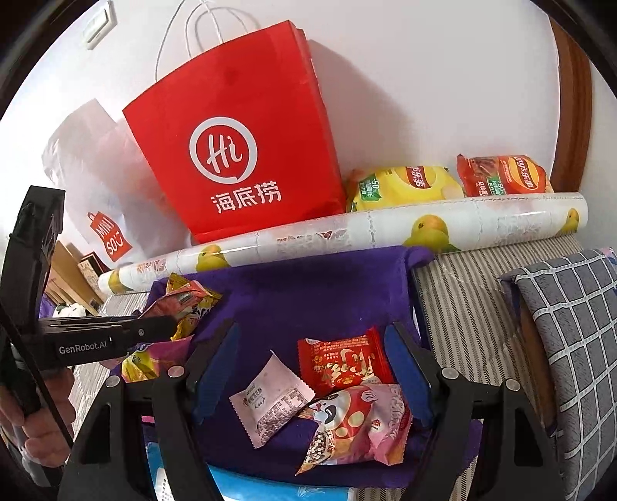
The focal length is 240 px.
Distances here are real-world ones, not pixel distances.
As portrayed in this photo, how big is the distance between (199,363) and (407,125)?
363 mm

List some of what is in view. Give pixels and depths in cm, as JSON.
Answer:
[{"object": "yellow crisp bag", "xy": [404, 185], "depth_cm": 27.7}, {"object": "fruit-print roll", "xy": [385, 231], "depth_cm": 22.5}, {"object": "red packet", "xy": [339, 361], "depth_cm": 16.8}, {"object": "panda-print packet", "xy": [355, 424], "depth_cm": 11.0}, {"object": "red paper bag", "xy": [239, 162], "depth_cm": 23.4}, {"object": "red crisp bag", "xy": [501, 177], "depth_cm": 25.0}]

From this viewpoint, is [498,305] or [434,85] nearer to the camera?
[498,305]

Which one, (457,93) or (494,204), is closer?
(494,204)

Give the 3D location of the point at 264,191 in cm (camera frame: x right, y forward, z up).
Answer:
(-5.6, 26.0, 8.1)

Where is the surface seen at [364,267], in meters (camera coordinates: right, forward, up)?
(0.050, 0.229, -0.005)

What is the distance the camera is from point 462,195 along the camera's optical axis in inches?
10.43

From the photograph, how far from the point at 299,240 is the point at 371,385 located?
0.513 feet

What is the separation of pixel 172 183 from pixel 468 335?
1.227 feet

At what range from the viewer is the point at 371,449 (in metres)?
0.101

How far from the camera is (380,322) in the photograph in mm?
200

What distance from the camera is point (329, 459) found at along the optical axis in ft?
0.342

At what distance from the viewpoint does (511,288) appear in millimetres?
172

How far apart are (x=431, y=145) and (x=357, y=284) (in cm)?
25.4

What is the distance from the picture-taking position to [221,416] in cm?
17.0

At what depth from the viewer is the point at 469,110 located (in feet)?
0.803

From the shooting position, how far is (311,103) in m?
0.188
